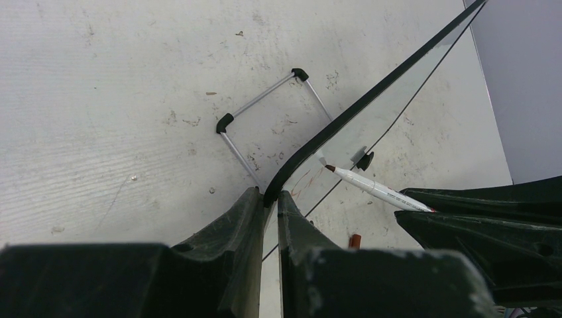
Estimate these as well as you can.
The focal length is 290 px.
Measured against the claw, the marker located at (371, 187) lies right.
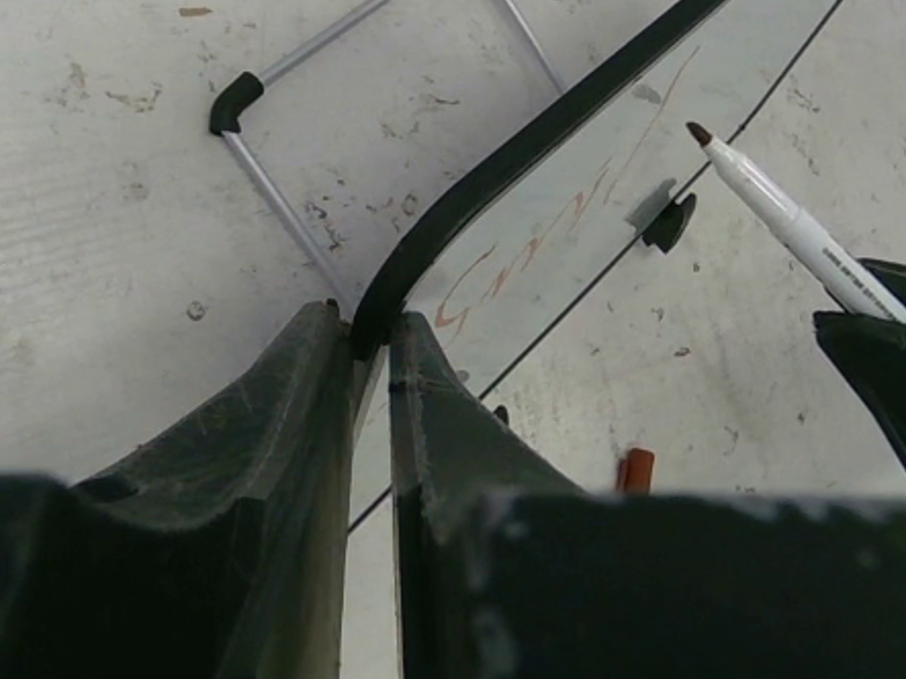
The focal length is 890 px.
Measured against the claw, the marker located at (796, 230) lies right.
